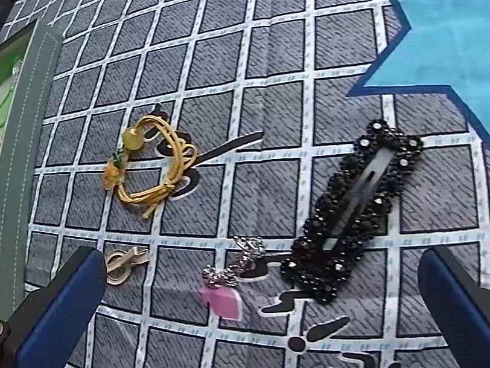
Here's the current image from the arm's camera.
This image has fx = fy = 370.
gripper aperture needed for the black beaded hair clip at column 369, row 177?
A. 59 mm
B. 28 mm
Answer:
B
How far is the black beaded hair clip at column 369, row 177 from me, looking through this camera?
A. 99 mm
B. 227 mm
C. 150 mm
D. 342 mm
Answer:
C
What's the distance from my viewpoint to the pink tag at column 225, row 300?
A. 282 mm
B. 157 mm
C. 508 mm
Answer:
B
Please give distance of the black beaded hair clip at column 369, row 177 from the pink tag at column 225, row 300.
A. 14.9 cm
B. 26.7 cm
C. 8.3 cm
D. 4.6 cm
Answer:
C
